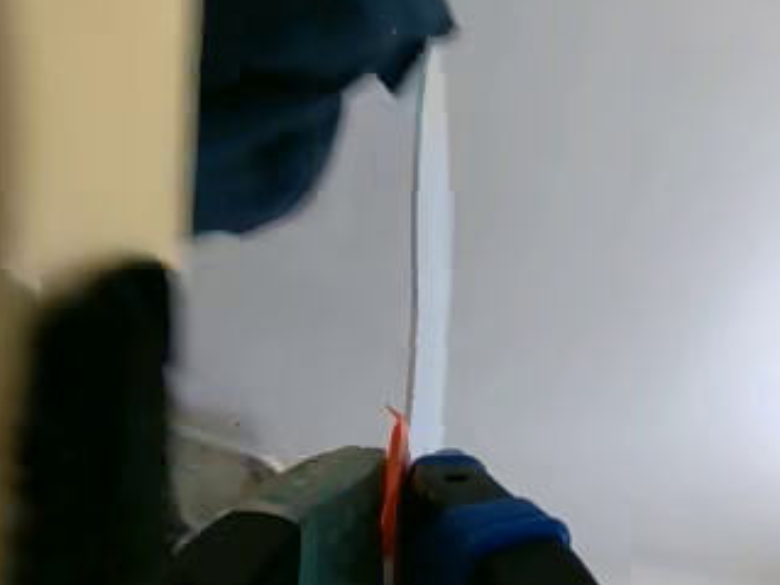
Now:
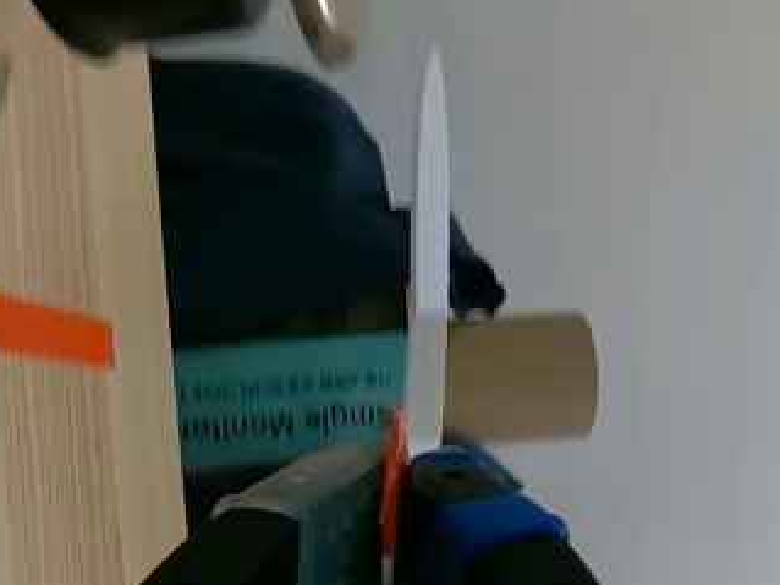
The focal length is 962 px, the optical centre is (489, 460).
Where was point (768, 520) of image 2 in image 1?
[667, 197]
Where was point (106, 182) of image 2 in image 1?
out of view
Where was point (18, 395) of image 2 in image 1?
out of view
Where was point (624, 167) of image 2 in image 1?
out of view
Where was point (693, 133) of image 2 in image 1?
out of view
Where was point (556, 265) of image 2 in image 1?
out of view
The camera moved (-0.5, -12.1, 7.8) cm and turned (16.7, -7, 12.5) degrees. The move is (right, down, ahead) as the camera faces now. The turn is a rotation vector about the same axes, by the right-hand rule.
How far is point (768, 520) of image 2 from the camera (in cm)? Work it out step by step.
Same point in image 1: (667, 197)
Lens distortion: small
Corrected for the turn = (667, 197) rotated by (-16.7, 7, -12.5) degrees = (751, 434)
Disparity in y = 434 - 520 = -86 px
Pixels from centre = 434 - 460 = -26 px
Depth = (focal length * move down - pixels from centre * move ahead) / disparity = (962 * (-12.1) - (-26) * 7.8) / (-86) = (-11640.2 - (-202.8)) / (-86) = -11437.4 / (-86) = 133.0 cm
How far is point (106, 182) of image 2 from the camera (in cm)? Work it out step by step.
Same point in image 1: out of view, so can't triangulate
Depth by eye ≈ 39.4 cm
